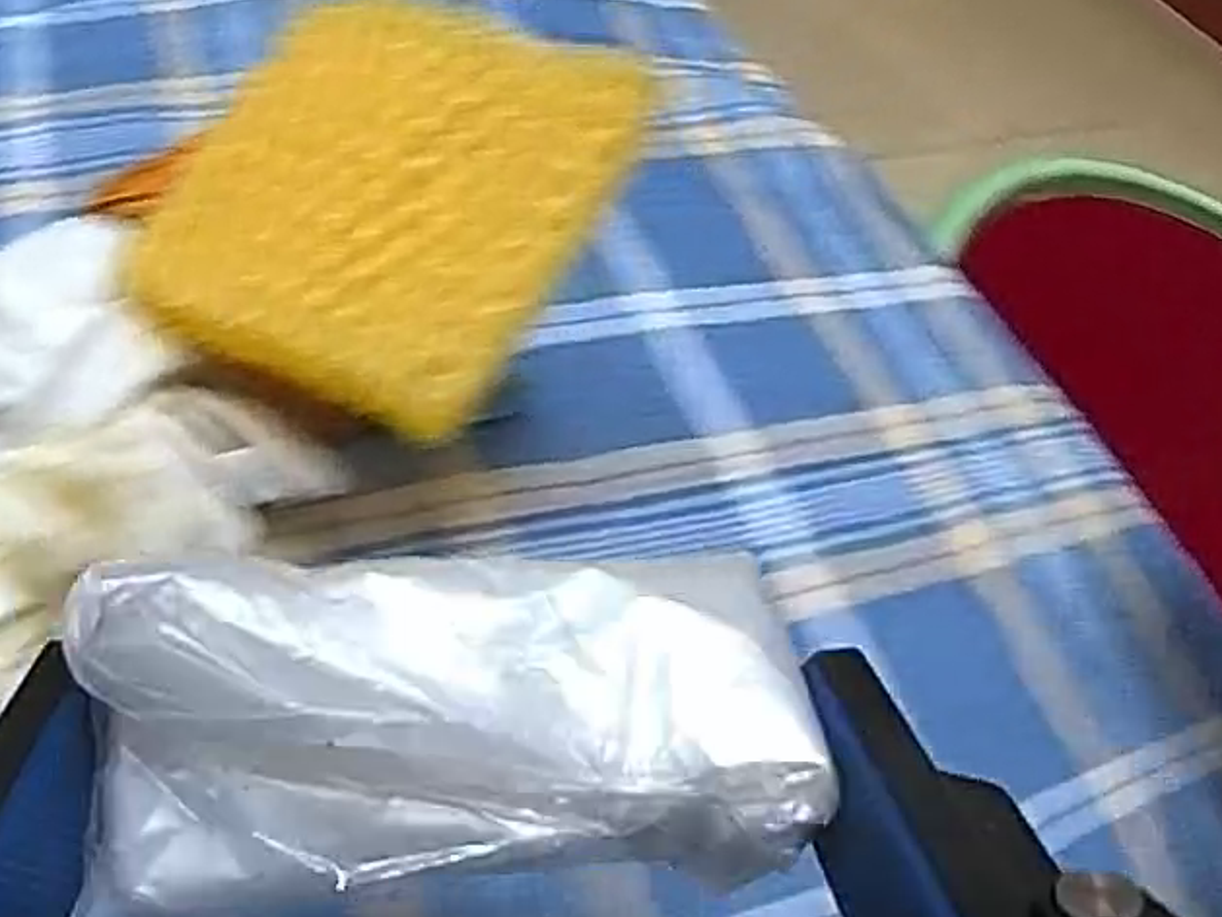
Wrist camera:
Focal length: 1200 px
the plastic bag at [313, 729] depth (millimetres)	103
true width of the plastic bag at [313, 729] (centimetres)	3
